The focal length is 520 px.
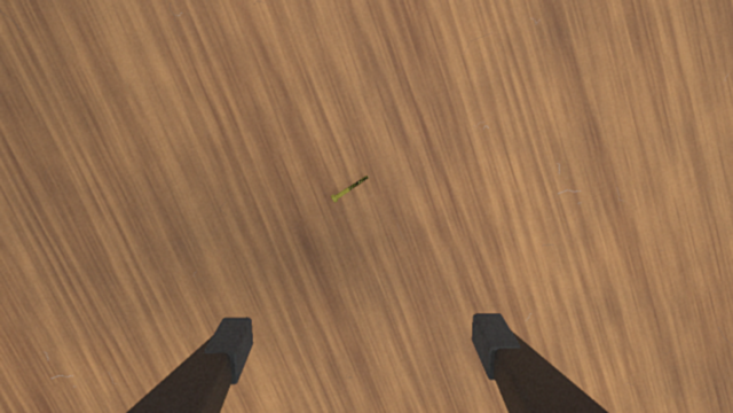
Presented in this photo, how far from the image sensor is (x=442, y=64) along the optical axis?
0.321 metres

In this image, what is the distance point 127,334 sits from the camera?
13.82 inches

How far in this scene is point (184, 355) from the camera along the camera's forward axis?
356mm

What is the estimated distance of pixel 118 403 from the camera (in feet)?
1.186

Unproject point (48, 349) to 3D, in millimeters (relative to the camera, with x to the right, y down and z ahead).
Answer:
(-213, 96, 351)

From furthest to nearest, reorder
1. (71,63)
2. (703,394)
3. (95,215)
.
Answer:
1. (703,394)
2. (95,215)
3. (71,63)

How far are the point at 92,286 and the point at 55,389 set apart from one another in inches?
3.19

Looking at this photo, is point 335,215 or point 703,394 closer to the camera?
point 335,215

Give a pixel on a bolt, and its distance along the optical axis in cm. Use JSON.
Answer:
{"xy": [348, 189], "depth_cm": 33.2}

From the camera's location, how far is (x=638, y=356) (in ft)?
1.210

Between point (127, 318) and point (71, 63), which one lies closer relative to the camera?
point (71, 63)

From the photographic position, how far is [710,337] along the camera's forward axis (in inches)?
14.49

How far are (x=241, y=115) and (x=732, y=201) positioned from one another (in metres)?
0.325

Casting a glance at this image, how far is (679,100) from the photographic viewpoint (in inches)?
13.04

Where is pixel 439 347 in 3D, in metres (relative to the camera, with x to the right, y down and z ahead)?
(0.050, 0.097, 0.362)

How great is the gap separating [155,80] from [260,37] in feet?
0.227

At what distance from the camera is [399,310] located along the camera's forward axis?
1.163ft

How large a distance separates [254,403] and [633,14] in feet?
1.159
